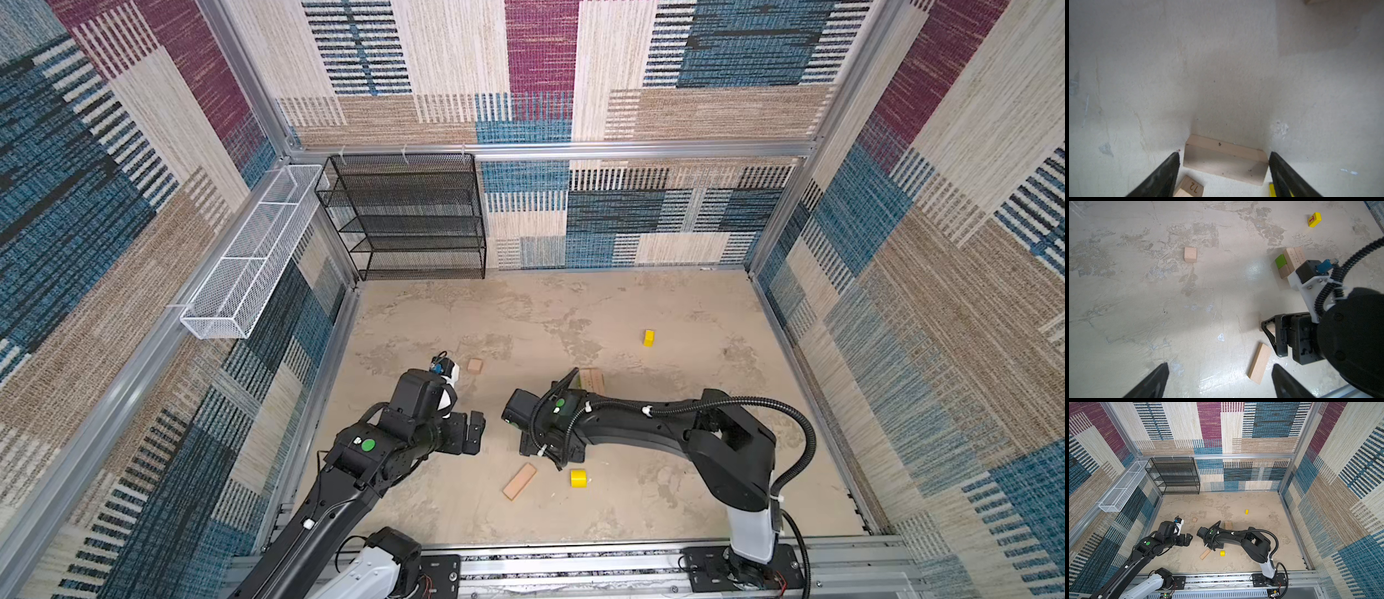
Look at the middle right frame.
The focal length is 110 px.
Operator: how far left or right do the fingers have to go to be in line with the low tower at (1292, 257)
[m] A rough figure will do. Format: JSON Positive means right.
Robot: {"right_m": 0.19}
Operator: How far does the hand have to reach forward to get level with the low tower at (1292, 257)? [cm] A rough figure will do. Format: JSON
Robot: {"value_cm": 24}
